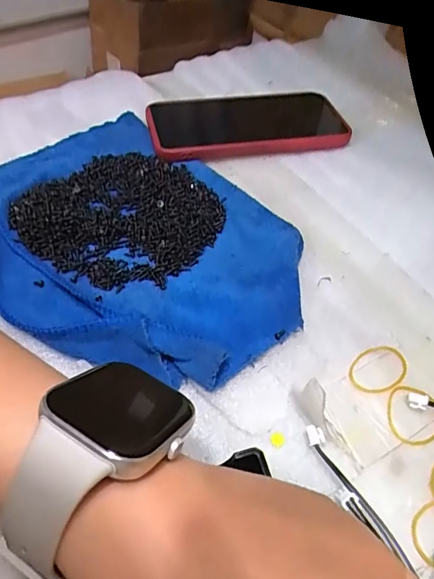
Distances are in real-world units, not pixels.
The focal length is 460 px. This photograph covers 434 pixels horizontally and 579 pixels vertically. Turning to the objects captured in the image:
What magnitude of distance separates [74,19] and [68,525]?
4.165 feet

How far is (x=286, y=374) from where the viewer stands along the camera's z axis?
0.792 feet

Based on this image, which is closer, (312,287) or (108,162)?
(312,287)

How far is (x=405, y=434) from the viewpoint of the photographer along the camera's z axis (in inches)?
8.87

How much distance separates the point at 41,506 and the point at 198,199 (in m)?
0.23

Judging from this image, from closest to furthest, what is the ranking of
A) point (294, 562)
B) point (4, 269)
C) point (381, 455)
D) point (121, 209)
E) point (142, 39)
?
point (294, 562)
point (381, 455)
point (4, 269)
point (121, 209)
point (142, 39)

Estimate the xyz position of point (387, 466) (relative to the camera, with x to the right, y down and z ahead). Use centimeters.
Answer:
(8.1, 8.4, 21.6)

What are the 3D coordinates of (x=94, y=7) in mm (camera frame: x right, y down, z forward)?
(-303, -698, 1131)

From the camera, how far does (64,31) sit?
1.17 m

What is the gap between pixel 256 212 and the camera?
12.29 inches

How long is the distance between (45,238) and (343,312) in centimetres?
18.9

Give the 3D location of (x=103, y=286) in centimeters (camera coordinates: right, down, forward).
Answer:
(-6.7, -0.2, 27.1)

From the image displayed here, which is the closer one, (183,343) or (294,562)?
(294,562)

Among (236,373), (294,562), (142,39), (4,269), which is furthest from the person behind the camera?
(142,39)

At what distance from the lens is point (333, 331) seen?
0.849 ft

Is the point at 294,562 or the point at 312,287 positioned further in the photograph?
the point at 312,287

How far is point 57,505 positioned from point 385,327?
203 millimetres

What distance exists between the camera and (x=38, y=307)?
26.6 centimetres

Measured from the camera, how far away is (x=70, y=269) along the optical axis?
0.921 feet

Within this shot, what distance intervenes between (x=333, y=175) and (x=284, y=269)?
4.78 inches

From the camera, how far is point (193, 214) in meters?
0.30

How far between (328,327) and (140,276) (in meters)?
0.12

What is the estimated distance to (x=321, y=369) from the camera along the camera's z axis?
0.796 feet
